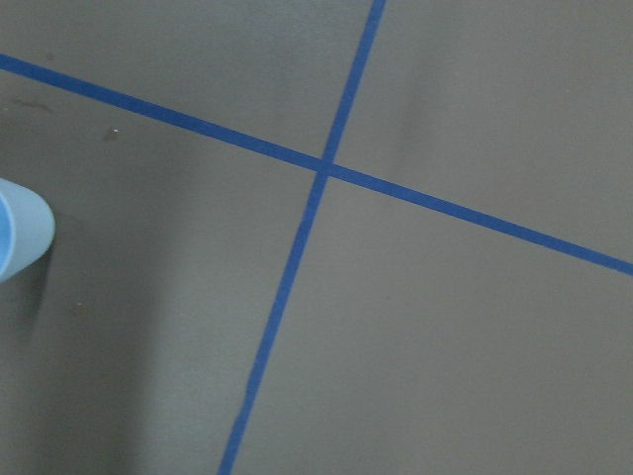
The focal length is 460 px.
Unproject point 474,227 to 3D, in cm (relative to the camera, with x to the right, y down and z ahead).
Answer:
(13.1, -0.7, 38.0)

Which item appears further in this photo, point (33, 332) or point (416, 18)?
point (416, 18)

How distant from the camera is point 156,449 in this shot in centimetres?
34.5

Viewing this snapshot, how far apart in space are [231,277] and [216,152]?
0.308 ft

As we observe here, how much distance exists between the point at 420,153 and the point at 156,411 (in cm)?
28.5

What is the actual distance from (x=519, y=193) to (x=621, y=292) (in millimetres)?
139

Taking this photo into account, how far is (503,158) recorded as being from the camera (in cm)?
38.0

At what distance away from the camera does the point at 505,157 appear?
380 mm

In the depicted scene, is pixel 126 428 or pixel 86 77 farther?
pixel 126 428

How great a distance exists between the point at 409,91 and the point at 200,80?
161 millimetres

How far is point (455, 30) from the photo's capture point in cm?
36.3

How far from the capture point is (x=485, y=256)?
38.4 centimetres

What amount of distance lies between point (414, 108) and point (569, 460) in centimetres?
34.8

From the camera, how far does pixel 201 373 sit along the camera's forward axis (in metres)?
0.347

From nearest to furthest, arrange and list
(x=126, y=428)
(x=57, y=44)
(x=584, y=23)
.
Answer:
(x=57, y=44), (x=126, y=428), (x=584, y=23)

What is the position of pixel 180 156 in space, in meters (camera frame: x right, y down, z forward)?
(-0.099, -0.058, 0.332)

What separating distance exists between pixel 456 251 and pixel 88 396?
30.5cm

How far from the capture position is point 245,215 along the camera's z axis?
344mm

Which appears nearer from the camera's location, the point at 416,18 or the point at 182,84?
the point at 182,84

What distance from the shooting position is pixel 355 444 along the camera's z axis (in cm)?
37.6

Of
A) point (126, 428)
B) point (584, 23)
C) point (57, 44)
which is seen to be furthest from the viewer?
point (584, 23)

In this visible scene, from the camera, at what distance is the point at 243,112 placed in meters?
0.338

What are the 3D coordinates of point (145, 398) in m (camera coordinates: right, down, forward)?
(-0.128, 0.122, 0.341)
